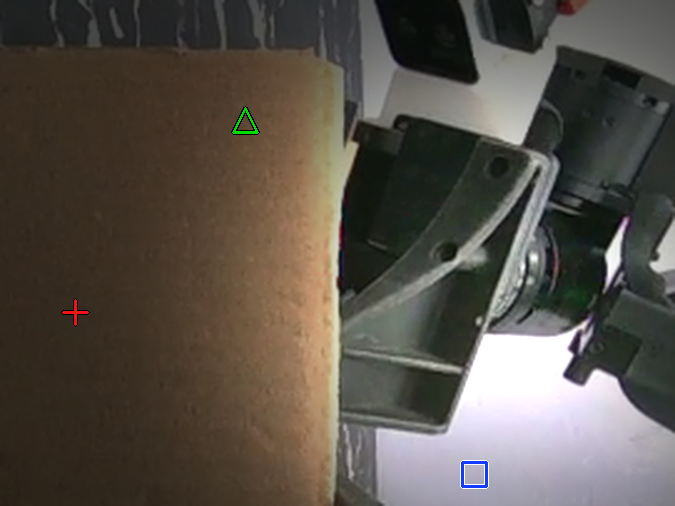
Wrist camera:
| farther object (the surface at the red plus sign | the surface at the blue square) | surface at the blue square |
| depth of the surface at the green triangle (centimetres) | 14.1 |
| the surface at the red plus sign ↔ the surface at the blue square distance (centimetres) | 67.9 |
